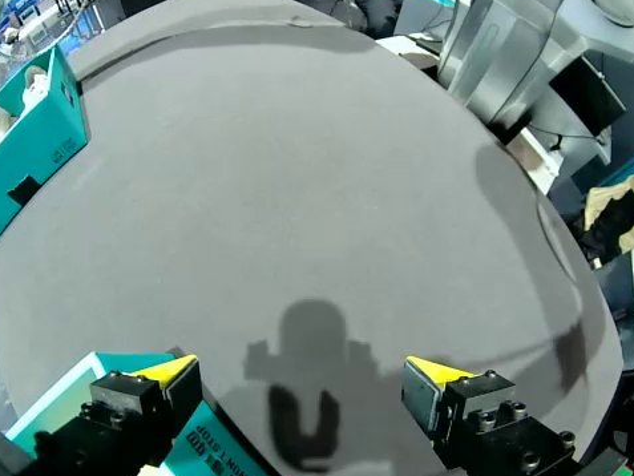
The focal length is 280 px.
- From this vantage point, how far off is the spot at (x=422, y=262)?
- 0.327 m
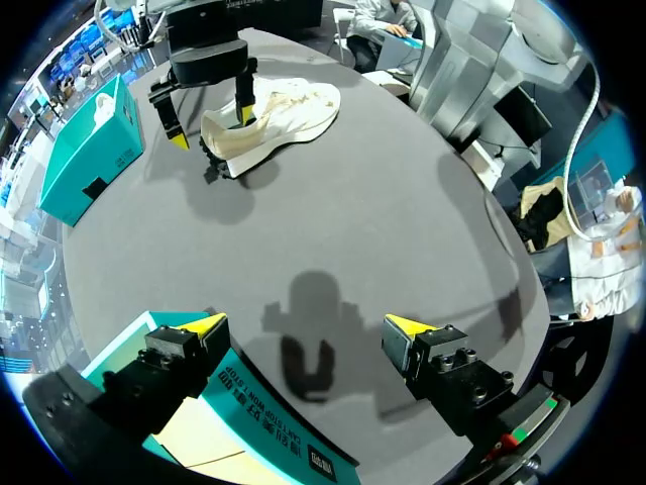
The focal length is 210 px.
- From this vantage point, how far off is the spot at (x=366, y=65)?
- 1.046 m
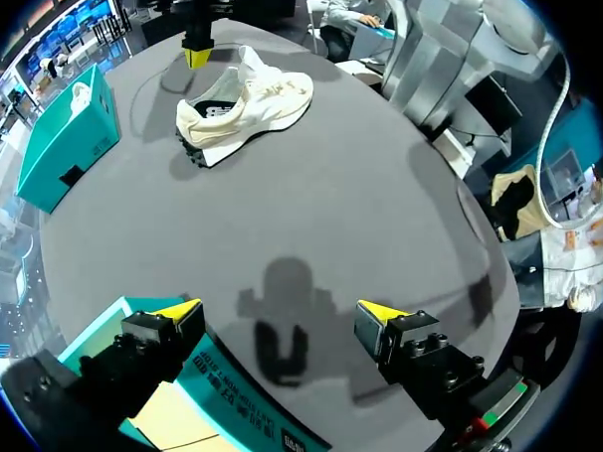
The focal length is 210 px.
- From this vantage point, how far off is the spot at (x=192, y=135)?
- 0.267 m
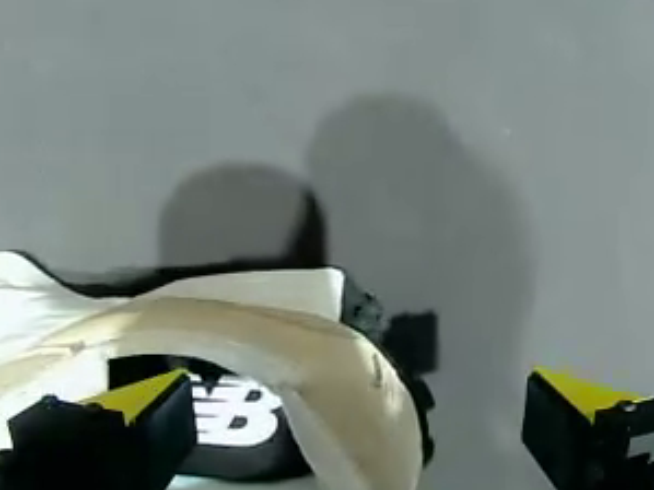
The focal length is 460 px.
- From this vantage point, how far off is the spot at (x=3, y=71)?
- 0.186 m
